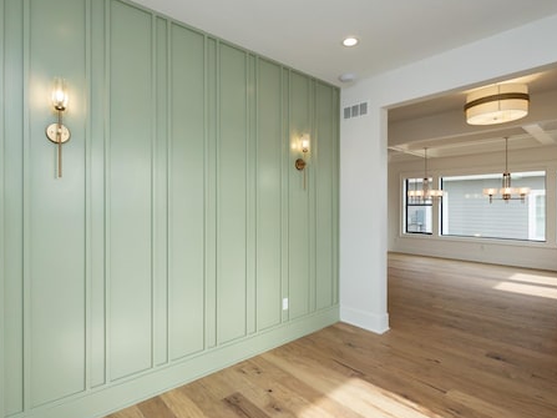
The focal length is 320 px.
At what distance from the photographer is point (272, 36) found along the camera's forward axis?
286 centimetres

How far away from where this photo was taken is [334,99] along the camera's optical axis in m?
4.10

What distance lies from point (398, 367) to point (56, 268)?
288cm

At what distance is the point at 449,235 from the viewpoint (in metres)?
9.51

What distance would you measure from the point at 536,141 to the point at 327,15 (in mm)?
7288

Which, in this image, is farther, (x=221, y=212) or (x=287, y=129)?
(x=287, y=129)

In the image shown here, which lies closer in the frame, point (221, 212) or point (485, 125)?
point (221, 212)

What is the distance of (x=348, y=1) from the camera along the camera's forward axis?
2336 millimetres

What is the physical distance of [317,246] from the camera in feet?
12.9

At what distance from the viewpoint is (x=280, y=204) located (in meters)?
3.49

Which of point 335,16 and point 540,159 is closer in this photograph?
point 335,16

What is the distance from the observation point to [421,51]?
10.2 feet

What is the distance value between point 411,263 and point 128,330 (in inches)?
297

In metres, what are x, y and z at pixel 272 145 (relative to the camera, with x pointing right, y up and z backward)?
(-0.06, 0.68, -3.38)

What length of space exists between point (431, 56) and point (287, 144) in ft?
5.68

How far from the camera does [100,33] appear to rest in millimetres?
2256

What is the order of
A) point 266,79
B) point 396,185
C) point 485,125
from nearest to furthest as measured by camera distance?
point 266,79, point 485,125, point 396,185

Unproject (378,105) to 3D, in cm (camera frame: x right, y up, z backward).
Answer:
(117, 122, -373)

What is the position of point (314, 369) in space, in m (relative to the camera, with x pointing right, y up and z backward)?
(0.33, -1.45, -2.98)

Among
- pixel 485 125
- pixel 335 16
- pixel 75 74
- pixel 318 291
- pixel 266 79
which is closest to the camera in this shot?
pixel 75 74

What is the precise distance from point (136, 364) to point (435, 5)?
3.52 m

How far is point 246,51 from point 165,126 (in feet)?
3.90

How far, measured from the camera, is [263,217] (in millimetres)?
3326
